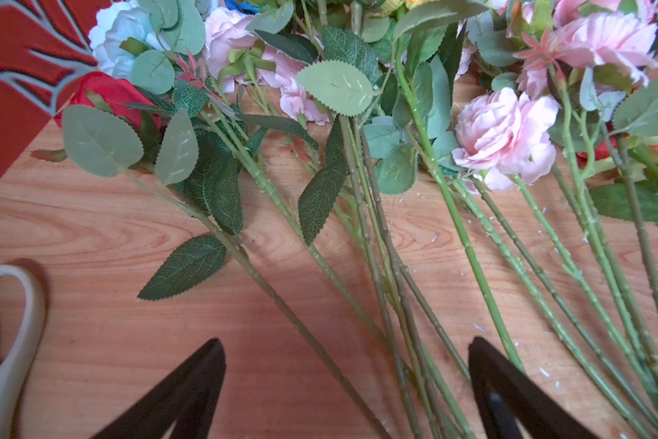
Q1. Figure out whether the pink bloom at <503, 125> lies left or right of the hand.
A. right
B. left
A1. A

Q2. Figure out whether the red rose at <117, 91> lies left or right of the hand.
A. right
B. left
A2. B

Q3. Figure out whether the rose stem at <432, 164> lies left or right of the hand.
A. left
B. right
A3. B

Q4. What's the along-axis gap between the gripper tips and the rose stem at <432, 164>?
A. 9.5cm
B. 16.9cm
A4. A

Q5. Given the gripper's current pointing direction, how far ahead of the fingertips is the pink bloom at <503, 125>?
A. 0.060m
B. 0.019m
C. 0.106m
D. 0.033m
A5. C

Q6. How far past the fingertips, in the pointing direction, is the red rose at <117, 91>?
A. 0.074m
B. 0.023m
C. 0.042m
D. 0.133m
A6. D

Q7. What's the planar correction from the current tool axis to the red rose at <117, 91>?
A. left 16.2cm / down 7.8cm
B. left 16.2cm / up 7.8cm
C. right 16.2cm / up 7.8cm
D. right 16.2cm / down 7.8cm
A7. B

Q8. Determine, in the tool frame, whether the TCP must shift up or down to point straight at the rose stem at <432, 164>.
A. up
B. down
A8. A

